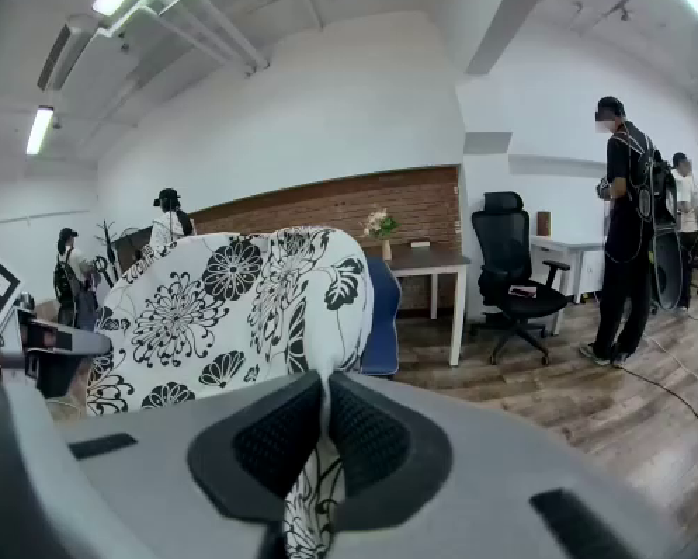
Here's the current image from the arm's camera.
Does the gap between the lens and the spot at pixel (290, 197) exceed 10 ft? (yes/no)
No
How much farther from the camera is the spot at pixel (163, 152) than the spot at pixel (459, 125)? Use feet.
1.2
How far away does the spot at pixel (445, 224) sit from the point where this was shot? Use feet.
6.2
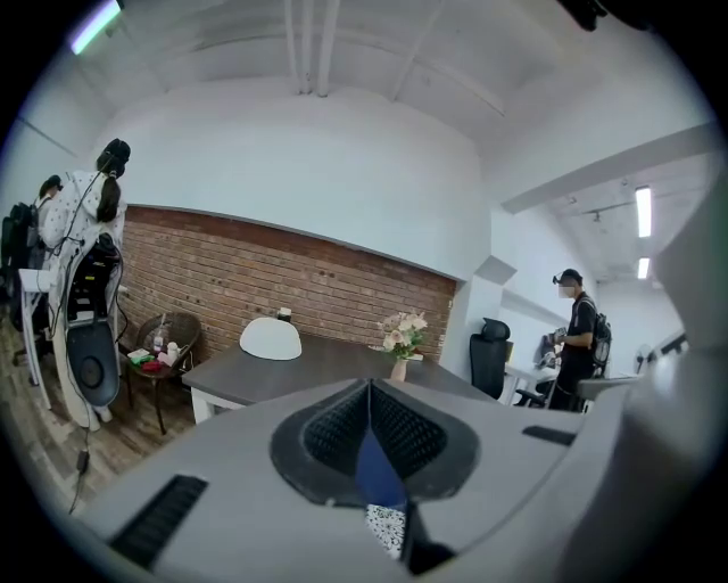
Does the gap between the lens and the spot at pixel (300, 279) exceed 3 ft? (yes/no)
Yes
How far away does the spot at pixel (314, 302) sit from the point where this was shot? Use feet.
3.9
